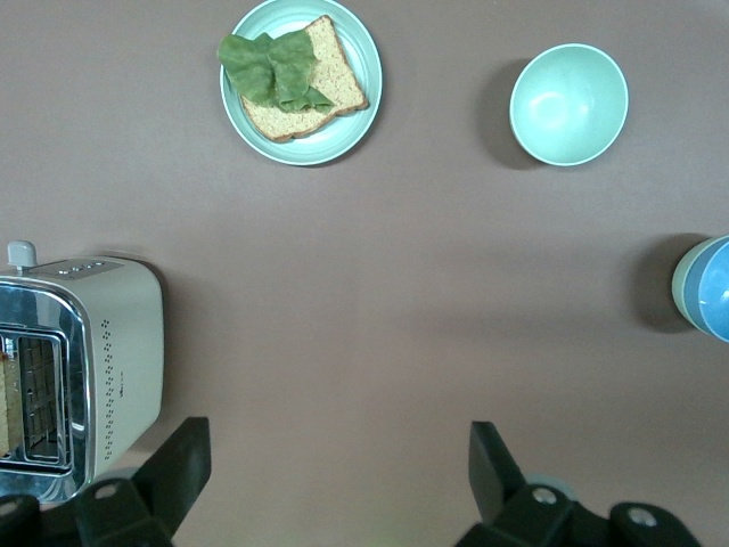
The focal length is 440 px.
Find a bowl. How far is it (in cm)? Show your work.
Position in the image: (567, 108)
Edge pixels: (529, 64), (609, 145)
Span in pixels = √((609 − 529)² + (145 − 64)²) = 114 px
Actual span ≈ 13.5 cm
Depth = focal length × actual span / span in pixels = 440 × 13.5 / 114 = 52.1 cm
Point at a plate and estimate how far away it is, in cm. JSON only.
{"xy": [277, 17], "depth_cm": 54.3}
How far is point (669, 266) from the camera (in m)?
0.59
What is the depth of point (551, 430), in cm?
63.3
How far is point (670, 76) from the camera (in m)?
0.55
